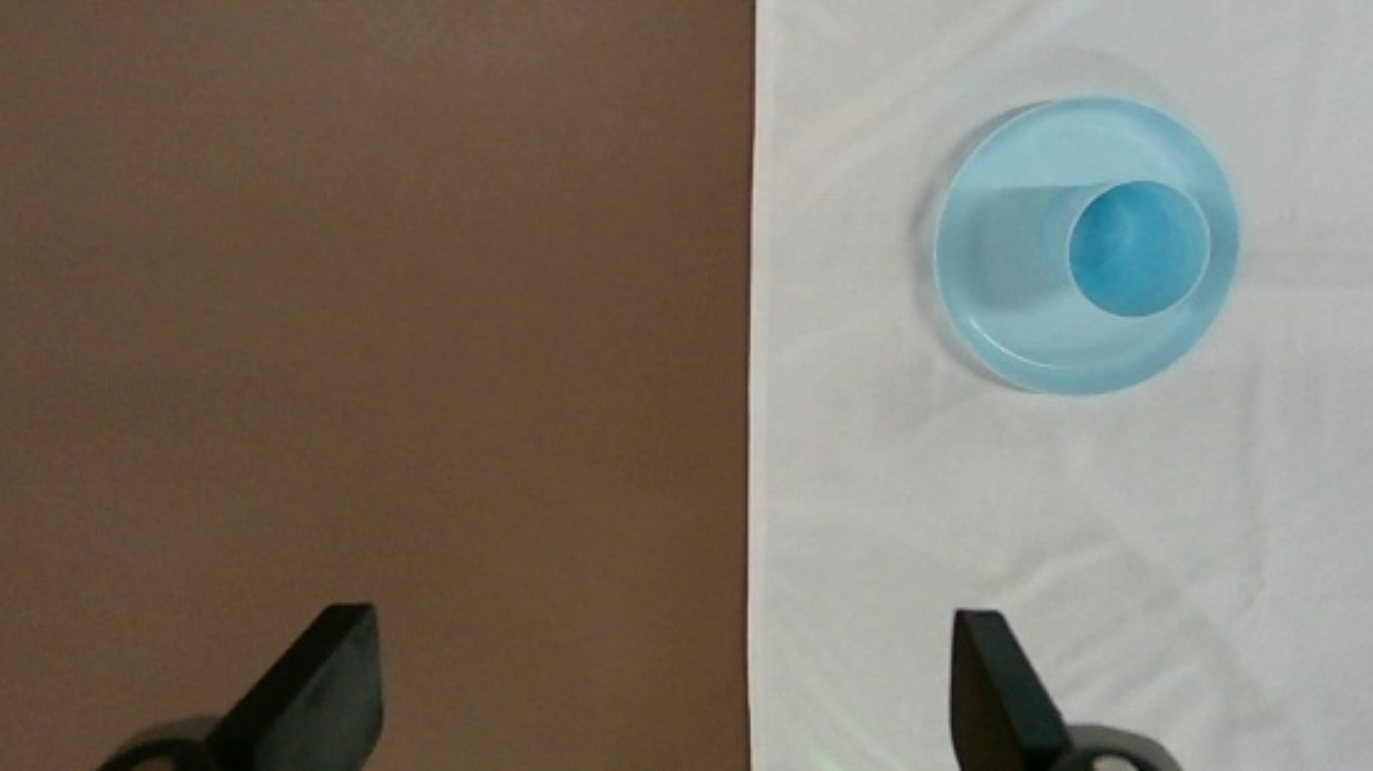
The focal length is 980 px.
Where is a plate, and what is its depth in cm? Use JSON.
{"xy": [1065, 347], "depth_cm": 61.0}
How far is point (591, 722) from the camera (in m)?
0.682
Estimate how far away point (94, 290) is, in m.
0.637
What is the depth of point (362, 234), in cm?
62.3
